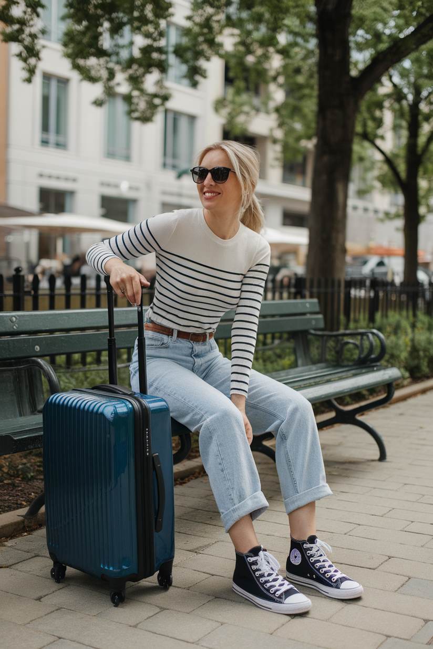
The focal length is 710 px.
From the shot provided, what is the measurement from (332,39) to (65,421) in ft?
22.5

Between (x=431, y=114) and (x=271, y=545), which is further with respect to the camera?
(x=431, y=114)

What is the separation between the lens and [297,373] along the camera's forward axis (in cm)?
513

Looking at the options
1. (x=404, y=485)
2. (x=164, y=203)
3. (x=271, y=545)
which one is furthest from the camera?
(x=164, y=203)

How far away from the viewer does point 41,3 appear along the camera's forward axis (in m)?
7.62

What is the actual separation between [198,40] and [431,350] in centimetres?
554

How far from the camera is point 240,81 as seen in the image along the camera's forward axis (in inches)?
578

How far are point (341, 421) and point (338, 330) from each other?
3324 mm

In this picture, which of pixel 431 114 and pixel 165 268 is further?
pixel 431 114

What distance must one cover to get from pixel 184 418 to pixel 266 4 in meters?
6.69

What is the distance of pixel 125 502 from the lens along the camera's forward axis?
101 inches

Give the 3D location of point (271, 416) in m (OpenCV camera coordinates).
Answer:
(0.24, 0.40, 3.08)

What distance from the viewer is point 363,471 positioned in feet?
15.4

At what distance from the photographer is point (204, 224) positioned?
3102mm

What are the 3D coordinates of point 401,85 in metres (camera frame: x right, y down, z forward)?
(3.59, -4.65, 13.74)

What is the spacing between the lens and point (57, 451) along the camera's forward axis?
2.78m

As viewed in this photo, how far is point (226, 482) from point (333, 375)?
241 centimetres

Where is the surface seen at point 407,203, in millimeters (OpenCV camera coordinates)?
(4114, -2609, 15250)

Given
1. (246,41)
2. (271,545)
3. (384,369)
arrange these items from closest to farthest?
(271,545), (384,369), (246,41)

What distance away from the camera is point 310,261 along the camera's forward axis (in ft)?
28.6

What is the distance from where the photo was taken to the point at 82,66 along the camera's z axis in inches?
370

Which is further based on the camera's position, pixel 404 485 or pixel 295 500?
pixel 404 485

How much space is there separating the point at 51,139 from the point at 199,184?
22.5 meters
